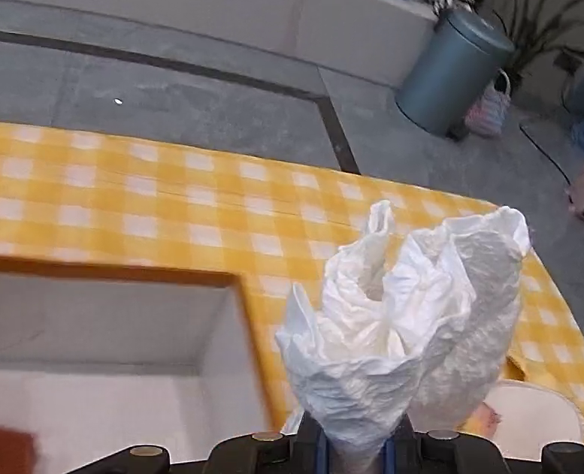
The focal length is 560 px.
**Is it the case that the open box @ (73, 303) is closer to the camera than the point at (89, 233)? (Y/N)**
Y

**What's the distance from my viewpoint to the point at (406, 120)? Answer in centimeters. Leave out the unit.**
181.1

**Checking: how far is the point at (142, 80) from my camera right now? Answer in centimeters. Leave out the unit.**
137.6

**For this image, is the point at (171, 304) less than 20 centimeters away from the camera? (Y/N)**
N

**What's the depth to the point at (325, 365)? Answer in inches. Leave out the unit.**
4.1

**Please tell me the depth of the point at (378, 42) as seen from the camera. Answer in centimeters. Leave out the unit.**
178.9

